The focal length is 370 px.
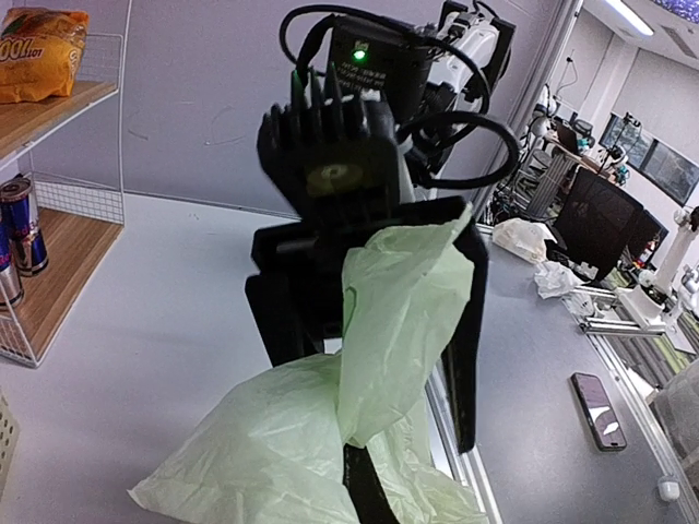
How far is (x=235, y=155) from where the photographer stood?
68.5 centimetres

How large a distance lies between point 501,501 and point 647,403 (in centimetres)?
49.4

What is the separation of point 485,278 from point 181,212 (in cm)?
63.2

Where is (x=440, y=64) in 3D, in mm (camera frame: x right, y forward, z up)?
(90, 293, 170)

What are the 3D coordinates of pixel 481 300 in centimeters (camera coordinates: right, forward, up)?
(5.4, 13.3, -1.7)

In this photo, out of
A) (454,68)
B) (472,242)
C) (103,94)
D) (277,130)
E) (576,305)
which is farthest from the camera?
(576,305)

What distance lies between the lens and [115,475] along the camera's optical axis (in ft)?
0.922

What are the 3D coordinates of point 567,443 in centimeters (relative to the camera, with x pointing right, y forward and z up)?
(34.9, 44.6, -28.7)

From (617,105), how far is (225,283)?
18.218ft

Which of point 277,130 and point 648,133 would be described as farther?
point 648,133

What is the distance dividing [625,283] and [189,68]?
12.655 feet

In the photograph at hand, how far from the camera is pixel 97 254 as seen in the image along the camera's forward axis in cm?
49.3

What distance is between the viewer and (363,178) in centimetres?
11.2

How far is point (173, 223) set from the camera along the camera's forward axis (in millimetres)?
621

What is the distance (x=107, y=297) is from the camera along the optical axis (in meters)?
0.450

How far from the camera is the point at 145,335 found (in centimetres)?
42.6

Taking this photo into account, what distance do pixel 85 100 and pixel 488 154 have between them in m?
0.770

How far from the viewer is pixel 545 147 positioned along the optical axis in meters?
2.963

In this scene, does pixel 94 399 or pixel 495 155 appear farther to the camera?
pixel 495 155

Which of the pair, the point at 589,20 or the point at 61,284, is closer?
the point at 61,284

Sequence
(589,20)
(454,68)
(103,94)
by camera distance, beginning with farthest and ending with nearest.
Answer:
(589,20), (103,94), (454,68)

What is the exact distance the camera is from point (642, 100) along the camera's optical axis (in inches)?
136.70

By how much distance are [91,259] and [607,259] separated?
2238 mm
